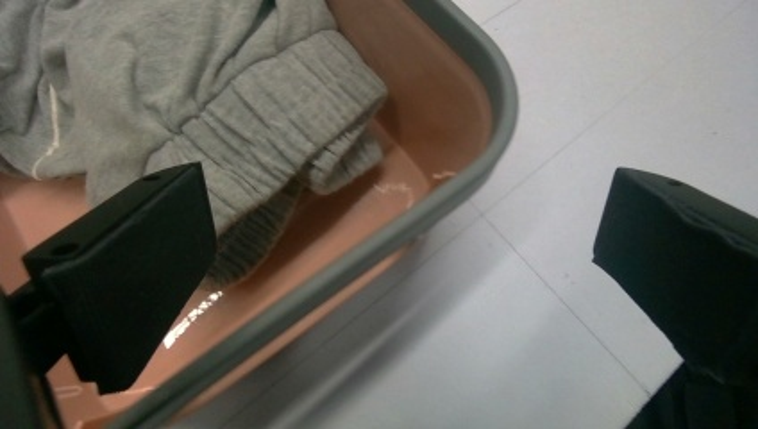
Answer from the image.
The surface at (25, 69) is 3 centimetres above the work surface.
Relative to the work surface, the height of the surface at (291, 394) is 0 centimetres.
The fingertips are 8 centimetres off the work surface.
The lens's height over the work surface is 18 centimetres.
